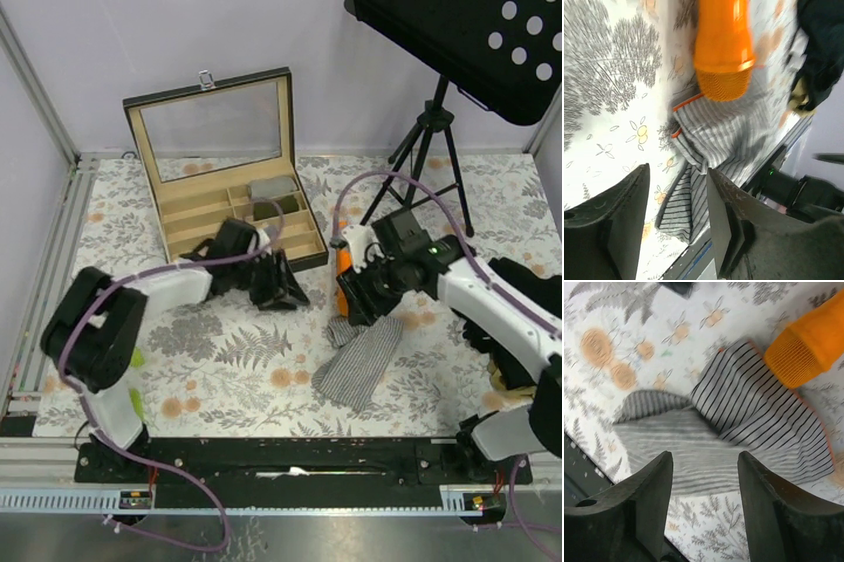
jaw tip to the underwear @ 700,189 distance (millimeters): 115
